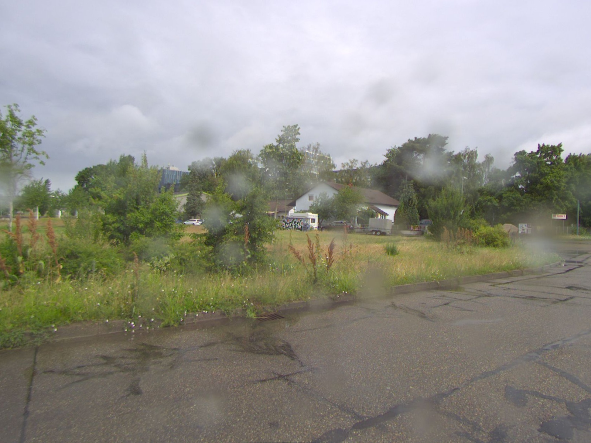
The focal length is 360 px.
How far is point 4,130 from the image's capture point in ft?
47.6

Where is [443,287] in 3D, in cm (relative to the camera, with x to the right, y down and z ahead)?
(367, 159, 916)

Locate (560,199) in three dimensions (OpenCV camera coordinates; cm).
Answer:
(3020, -236, 4246)

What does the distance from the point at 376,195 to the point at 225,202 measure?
59.8 metres

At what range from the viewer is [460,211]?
2485 cm

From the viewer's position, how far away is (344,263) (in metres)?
10.1

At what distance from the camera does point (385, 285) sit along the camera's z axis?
8517 millimetres

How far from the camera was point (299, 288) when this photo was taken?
293 inches

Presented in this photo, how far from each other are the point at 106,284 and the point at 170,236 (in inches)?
137

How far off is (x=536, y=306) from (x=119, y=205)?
1021 centimetres

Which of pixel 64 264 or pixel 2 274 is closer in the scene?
pixel 2 274

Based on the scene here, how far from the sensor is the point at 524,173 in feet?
130

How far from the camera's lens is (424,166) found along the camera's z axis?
75562mm

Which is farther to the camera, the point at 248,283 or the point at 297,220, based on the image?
the point at 297,220

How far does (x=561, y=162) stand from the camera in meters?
38.8

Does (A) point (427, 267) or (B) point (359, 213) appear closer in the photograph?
(A) point (427, 267)

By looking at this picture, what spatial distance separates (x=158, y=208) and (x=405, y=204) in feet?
138

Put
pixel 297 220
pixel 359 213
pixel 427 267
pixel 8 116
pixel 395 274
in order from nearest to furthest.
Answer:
pixel 395 274
pixel 427 267
pixel 8 116
pixel 297 220
pixel 359 213

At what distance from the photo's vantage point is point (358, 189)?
184ft

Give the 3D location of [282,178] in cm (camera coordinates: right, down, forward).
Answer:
(-66, -200, 1753)

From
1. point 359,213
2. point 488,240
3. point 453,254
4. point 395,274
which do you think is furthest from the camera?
point 359,213

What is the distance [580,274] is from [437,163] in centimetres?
6700

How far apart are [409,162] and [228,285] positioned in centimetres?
7958
